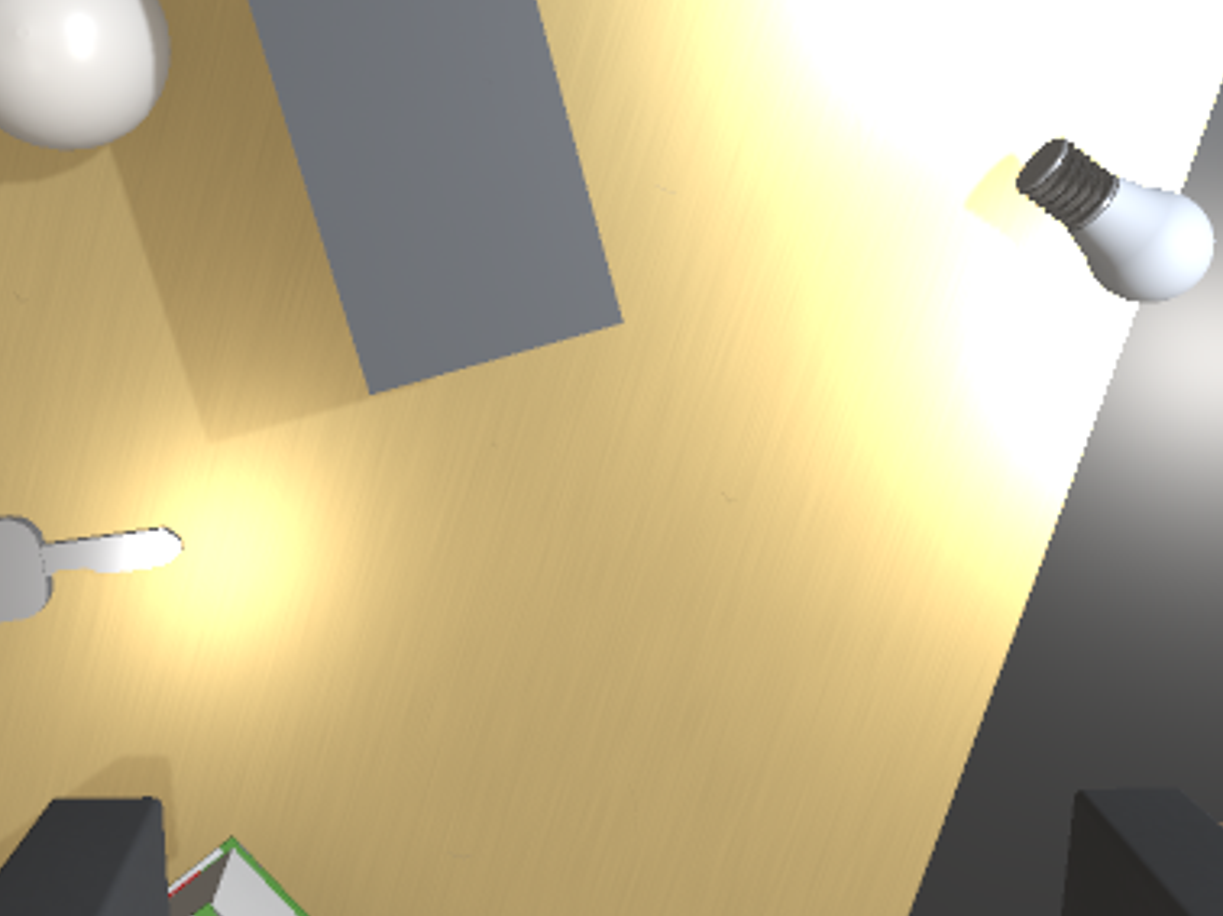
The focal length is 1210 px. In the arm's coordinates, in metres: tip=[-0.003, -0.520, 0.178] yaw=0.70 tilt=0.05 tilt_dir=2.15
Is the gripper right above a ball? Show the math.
Ball: at (59, 40)
Spot straight below the gripper: (531, 431)
Offset right in the picture ≈ -0.084 m
Offset up in the picture ≈ 0.079 m
Picture right, in the arm's axes = (cos(yaw), sin(yaw)) = (cos(0.70), sin(0.70)) = (0.765, 0.644)
Picture up, in the arm's axes = (-sin(yaw), cos(yaw)) = (-0.644, 0.765)
Move = offset right · picture right + offset up · picture up = -0.084 · (0.765, 0.644) + 0.079 · (-0.644, 0.765) = (-0.115, 0.006) m
Target = tip + move = (-0.003, -0.520) + (-0.115, 0.006) = (-0.118, -0.514) m
Distance to move = √((-0.115)² + 0.006²) = 0.115 m
Lined up (within 0.02 m)? 0.115 ≥ 0.02, so no
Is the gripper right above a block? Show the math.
Block: at (406, 46)
Spot straight below the gripper: (531, 431)
Offset right in the picture ≈ -0.023 m
Offset up in the picture ≈ 0.075 m
Picture right, in the arm's axes = (cos(yaw), sin(yaw)) = (cos(0.70), sin(0.70)) = (0.765, 0.644)
Picture up, in the arm's axes = (-sin(yaw), cos(yaw)) = (-0.644, 0.765)
Move = offset right · picture right + offset up · picture up = -0.023 · (0.765, 0.644) + 0.075 · (-0.644, 0.765) = (-0.066, 0.043) m
Target = tip + move = (-0.003, -0.520) + (-0.066, 0.043) = (-0.069, -0.477) m
Distance to move = √((-0.066)² + 0.043²) = 0.079 m
Lined up (within 0.02 m)? 0.079 ≥ 0.02, so no
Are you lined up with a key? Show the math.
Key: at (27, 564)
Spot straight below the gripper: (531, 431)
Offset right in the picture ≈ -0.110 m
Offset up in the picture ≈ -0.029 m
Picture right, in the arm's axes = (cos(yaw), sin(yaw)) = (cos(0.70), sin(0.70)) = (0.765, 0.644)
Picture up, in the arm's axes = (-sin(yaw), cos(yaw)) = (-0.644, 0.765)
Move = offset right · picture right + offset up · picture up = -0.110 · (0.765, 0.644) + (-0.029) · (-0.644, 0.765) = (-0.065, -0.093) m
Target = tip + move = (-0.003, -0.520) + (-0.065, -0.093) = (-0.068, -0.613) m
Distance to move = √((-0.065)² + (-0.093)²) = 0.113 m
Lined up (within 0.02 m)? 0.113 ≥ 0.02, so no
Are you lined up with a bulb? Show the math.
Bulb: at (1121, 224)
Spot straight below the gripper: (531, 431)
Offset right in the picture ≈ 0.117 m
Offset up in the picture ≈ 0.045 m
Picture right, in the arm's axes = (cos(yaw), sin(yaw)) = (cos(0.70), sin(0.70)) = (0.765, 0.644)
Picture up, in the arm's axes = (-sin(yaw), cos(yaw)) = (-0.644, 0.765)
Move = offset right · picture right + offset up · picture up = 0.117 · (0.765, 0.644) + 0.045 · (-0.644, 0.765) = (0.061, 0.110) m
Target = tip + move = (-0.003, -0.520) + (0.061, 0.110) = (0.058, -0.410) m
Distance to move = √(0.061² + 0.110²) = 0.126 m
Lined up (within 0.02 m)? 0.126 ≥ 0.02, so no
